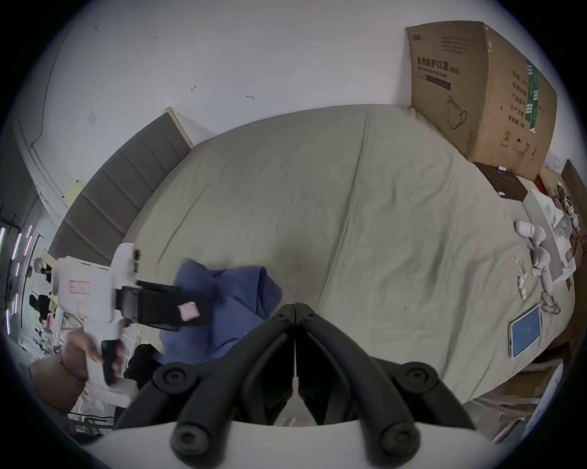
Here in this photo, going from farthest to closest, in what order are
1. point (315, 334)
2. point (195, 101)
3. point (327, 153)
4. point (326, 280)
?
point (195, 101), point (327, 153), point (326, 280), point (315, 334)

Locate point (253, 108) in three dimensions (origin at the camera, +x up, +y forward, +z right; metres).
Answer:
(0.777, 0.868, -0.244)

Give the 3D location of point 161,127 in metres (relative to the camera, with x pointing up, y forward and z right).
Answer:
(0.721, 0.789, -0.883)

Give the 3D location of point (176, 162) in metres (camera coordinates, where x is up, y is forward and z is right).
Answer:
(0.498, 0.955, -0.807)

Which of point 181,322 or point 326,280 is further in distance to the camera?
point 326,280

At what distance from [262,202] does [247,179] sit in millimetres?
141

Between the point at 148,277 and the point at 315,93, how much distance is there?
3.702 ft

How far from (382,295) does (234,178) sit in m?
0.529

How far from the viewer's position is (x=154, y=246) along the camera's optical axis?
46.0 centimetres

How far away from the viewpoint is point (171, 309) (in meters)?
0.165

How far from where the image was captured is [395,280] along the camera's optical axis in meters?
0.238

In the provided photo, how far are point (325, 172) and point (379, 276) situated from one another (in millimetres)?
293

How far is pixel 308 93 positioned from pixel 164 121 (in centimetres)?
96.9

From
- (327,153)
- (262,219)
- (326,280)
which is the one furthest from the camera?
(327,153)

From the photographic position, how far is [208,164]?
2.294 feet

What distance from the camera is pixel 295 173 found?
1.489 ft

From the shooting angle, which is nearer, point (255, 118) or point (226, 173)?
point (226, 173)

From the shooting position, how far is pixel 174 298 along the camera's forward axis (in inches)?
6.83

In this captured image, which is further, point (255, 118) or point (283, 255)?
point (255, 118)

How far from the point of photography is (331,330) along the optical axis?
0.074 m

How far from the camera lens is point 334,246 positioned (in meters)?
0.301

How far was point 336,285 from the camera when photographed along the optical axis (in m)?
0.260

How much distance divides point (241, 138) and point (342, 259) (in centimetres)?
81.8
